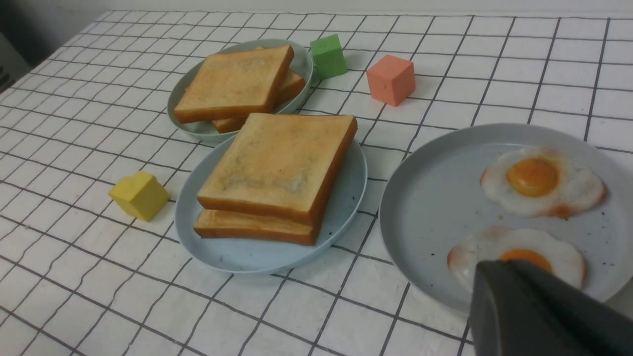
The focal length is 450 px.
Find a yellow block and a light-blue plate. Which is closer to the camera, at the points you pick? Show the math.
Yellow block: at (139, 194), depth ≈ 44.1 cm
Light-blue plate: at (243, 256), depth ≈ 39.6 cm
Comparison: 39.6 < 44.1
Answer: light-blue plate
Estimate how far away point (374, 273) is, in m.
0.352
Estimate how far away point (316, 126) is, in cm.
41.9
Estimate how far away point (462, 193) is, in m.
0.379
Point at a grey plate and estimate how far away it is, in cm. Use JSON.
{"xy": [436, 209], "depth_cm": 37.6}
